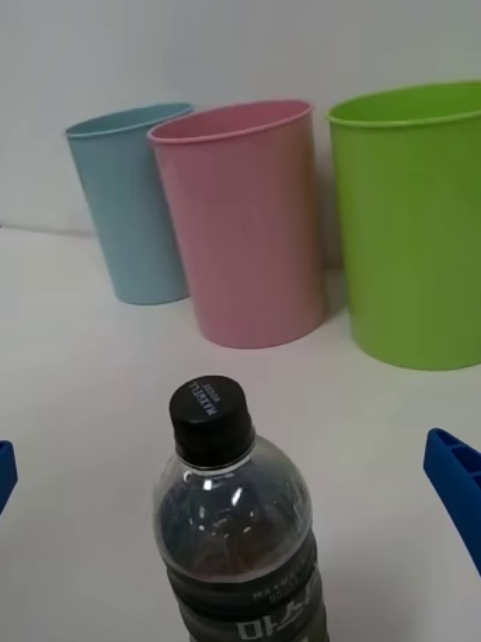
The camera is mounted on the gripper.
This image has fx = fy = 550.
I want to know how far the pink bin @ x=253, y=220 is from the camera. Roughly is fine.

20 inches

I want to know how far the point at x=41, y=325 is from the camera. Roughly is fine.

28 inches

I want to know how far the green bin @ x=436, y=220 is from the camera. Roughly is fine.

17 inches

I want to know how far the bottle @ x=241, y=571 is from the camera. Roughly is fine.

9 inches

